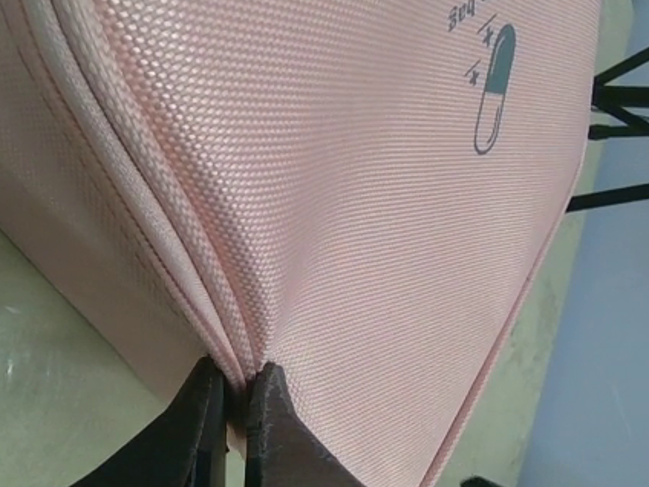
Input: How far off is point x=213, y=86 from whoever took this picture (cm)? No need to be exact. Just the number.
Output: 10
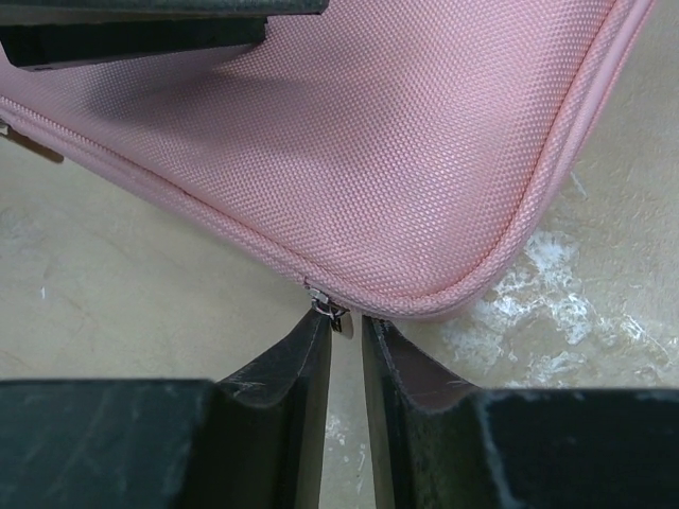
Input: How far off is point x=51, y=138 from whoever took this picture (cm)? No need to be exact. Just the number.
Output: 16
